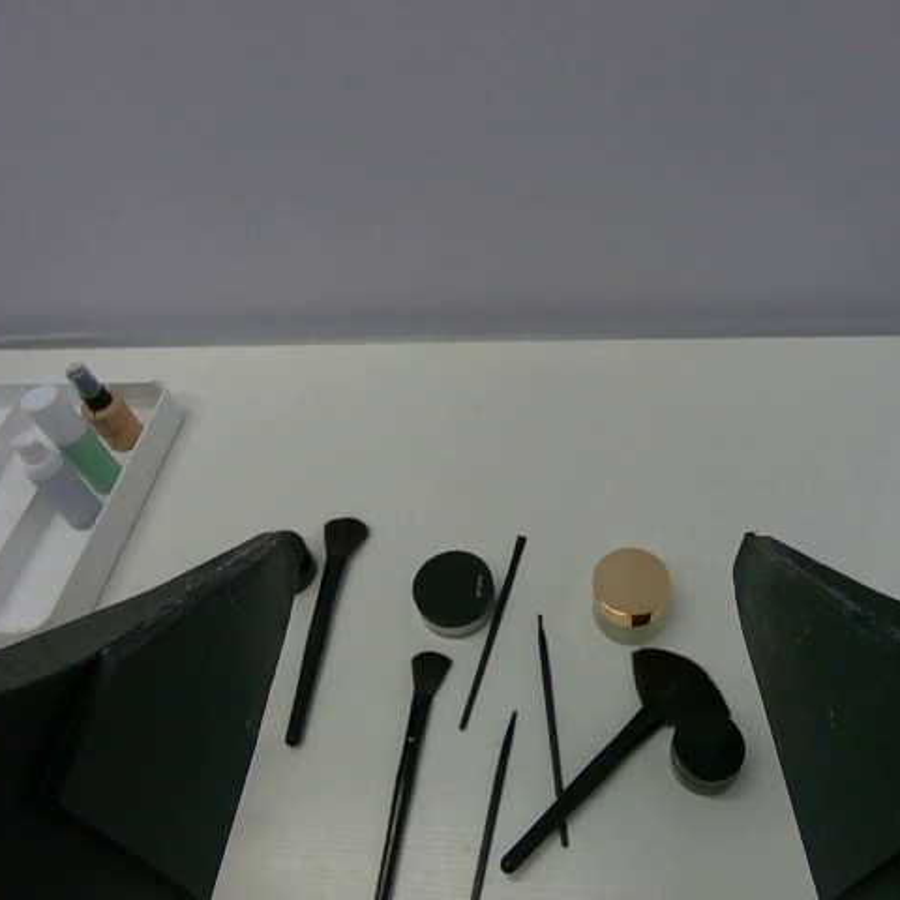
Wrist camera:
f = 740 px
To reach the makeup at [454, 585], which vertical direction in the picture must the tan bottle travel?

down

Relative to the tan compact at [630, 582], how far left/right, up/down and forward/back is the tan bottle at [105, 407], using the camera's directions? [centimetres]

46 centimetres left, 13 centimetres up, 15 centimetres forward

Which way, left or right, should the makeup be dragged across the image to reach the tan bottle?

left

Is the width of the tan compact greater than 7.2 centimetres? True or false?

false

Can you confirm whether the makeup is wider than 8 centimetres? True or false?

false

